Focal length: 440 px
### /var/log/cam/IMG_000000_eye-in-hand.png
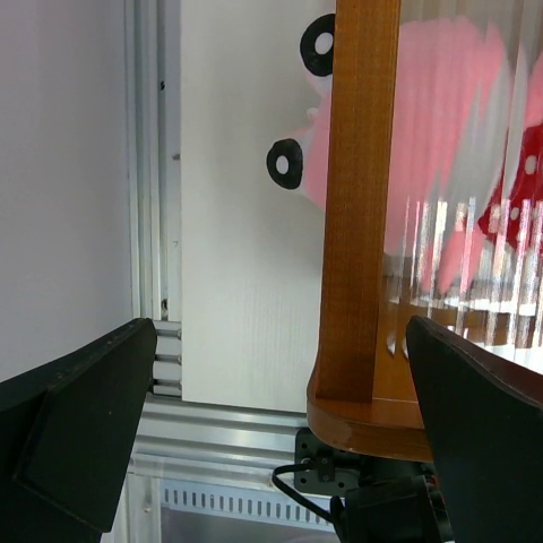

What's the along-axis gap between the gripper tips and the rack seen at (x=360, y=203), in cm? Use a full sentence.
Depth-wise, along the approach, the rack seen at (x=360, y=203) lies in front of the fingers by 2.9cm.
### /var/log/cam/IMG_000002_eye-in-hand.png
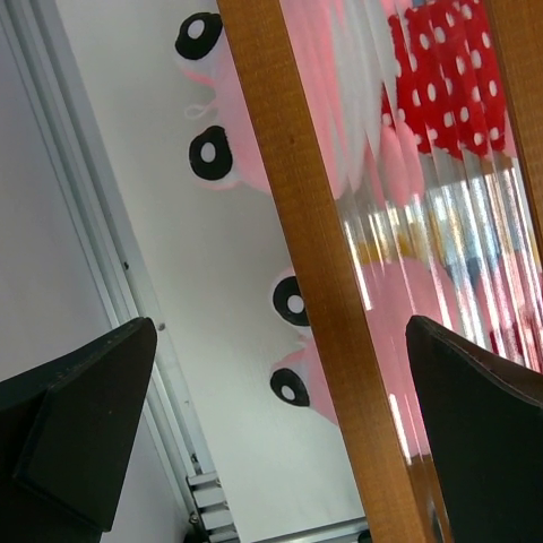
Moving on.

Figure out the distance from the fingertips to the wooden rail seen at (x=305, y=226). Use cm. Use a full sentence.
The wooden rail seen at (x=305, y=226) sits 3.6cm from the gripper's fingertips.
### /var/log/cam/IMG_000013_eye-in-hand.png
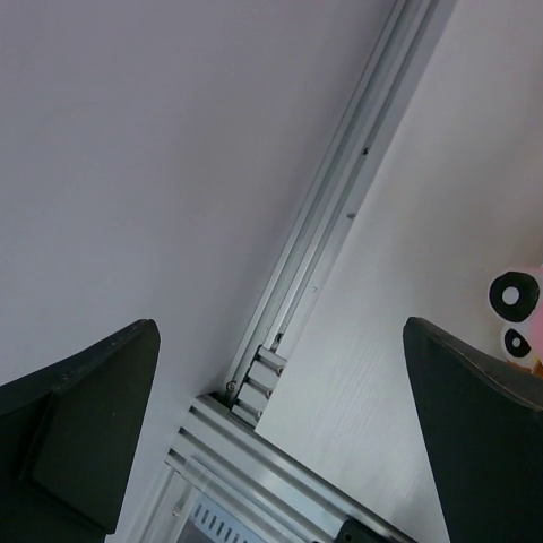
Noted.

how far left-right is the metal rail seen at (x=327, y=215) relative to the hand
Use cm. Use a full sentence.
In the left-right direction, the metal rail seen at (x=327, y=215) is displaced from the claw by 5.5cm right.
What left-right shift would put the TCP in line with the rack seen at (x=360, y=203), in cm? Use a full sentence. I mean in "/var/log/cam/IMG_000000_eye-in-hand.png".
The left/right displacement of the rack seen at (x=360, y=203) relative to the tool tip is 2.6cm right.
